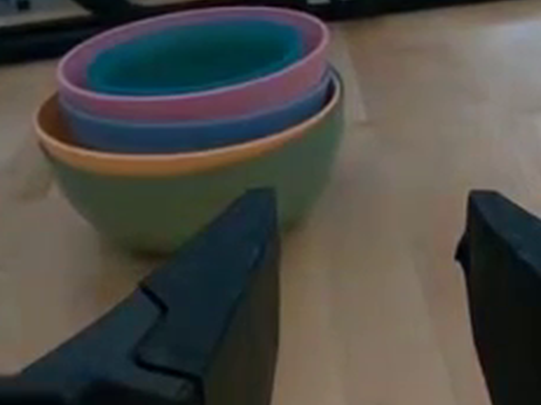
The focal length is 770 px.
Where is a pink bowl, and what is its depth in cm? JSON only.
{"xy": [275, 90], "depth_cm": 37.1}
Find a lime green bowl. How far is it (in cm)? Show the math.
Pixel: (151, 209)
Edges: (74, 204), (335, 150)
Apparent size = √((335 - 74)² + (204 - 150)²) = 267 px
Actual size ≈ 13.6 cm
Depth = focal length × actual size / apparent size = 770 × 13.6 / 267 = 39.2 cm
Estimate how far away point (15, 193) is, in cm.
50.3
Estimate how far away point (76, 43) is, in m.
0.757
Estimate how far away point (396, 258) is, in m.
0.387
